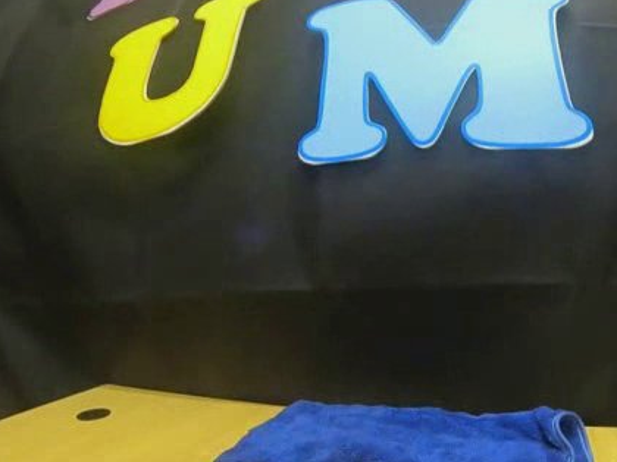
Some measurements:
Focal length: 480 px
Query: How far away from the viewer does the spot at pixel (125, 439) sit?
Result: ~52.8 centimetres.
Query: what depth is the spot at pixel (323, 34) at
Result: ~65.1 centimetres.
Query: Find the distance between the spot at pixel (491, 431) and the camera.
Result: ~41.0 centimetres.
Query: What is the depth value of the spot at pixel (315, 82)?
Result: ~64.4 centimetres.
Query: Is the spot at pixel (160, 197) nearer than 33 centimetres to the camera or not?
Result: Nope.
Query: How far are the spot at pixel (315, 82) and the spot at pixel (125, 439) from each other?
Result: ~59.5 centimetres.
